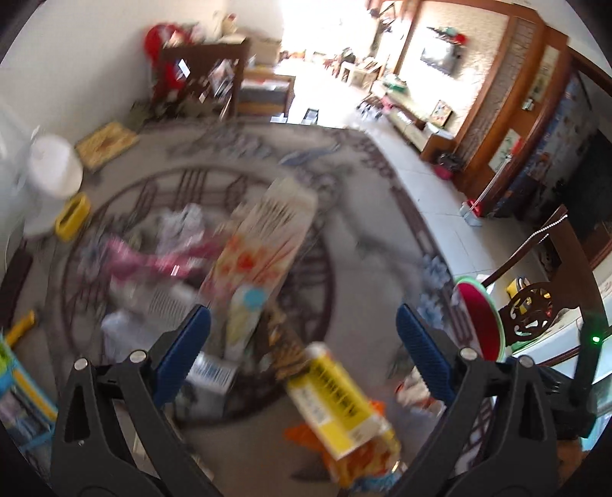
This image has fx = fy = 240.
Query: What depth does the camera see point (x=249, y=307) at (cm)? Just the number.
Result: 22.0
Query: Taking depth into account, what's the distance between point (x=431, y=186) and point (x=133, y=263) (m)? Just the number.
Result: 2.404
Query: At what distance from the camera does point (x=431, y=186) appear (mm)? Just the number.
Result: 2037
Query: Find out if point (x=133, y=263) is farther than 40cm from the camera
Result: no
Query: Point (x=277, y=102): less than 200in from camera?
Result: yes
